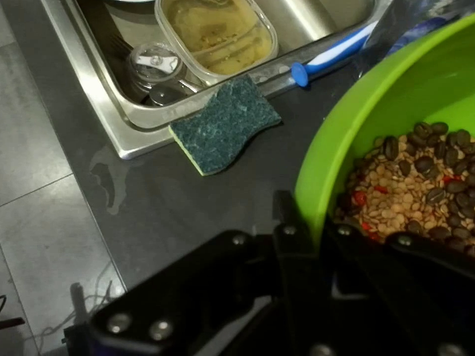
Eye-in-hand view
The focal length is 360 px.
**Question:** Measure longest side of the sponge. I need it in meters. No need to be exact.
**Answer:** 0.11 m.

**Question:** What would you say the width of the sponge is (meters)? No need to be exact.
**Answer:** 0.06 m.

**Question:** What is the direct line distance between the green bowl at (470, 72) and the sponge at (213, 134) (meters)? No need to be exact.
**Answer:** 0.24 m.

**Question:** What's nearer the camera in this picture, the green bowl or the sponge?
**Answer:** The green bowl.

